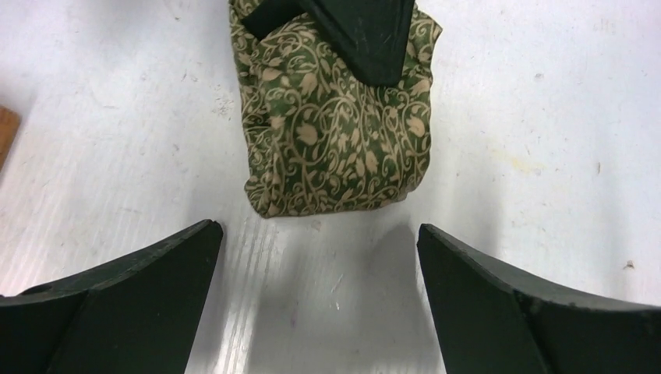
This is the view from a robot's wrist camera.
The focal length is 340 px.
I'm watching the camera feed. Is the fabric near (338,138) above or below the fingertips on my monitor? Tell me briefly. The fabric near (338,138) appears above the fingertips in the picture.
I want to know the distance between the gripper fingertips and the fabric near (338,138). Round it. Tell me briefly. Close to 2 inches.
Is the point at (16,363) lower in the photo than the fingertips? Yes.
